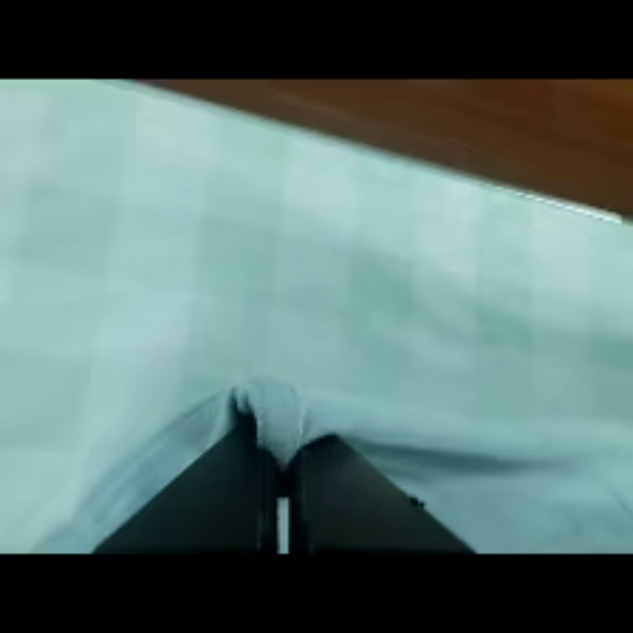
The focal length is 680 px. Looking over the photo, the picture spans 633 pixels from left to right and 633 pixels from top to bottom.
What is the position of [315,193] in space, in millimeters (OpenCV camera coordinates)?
(11, -70, 354)

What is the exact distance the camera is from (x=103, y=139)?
1.049 ft

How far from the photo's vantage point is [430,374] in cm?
35.4

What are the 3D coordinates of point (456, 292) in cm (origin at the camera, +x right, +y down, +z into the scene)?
(8.8, -1.9, 37.1)

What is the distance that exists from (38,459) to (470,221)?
0.847 feet

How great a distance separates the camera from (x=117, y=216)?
0.313m

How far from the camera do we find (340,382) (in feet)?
1.095

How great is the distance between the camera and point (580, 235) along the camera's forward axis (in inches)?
16.26

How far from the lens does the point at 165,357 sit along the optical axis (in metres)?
0.306

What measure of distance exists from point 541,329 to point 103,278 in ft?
0.792

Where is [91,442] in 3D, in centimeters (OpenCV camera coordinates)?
(-8.6, 4.9, 28.6)

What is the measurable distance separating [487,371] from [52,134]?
24.9cm

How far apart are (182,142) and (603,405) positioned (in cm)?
27.5

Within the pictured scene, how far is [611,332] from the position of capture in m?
0.405

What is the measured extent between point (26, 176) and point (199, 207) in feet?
0.257

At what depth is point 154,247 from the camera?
1.037ft

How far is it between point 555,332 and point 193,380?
21.3 cm

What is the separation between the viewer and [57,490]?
0.909ft
